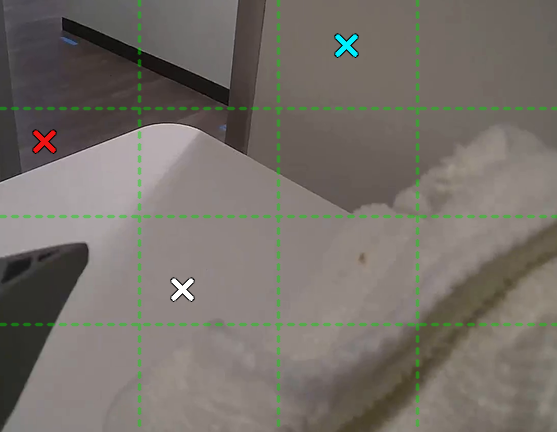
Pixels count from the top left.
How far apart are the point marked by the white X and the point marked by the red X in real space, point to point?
2231 mm
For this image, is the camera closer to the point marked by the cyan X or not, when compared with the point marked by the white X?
No
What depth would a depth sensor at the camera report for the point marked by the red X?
2278 mm
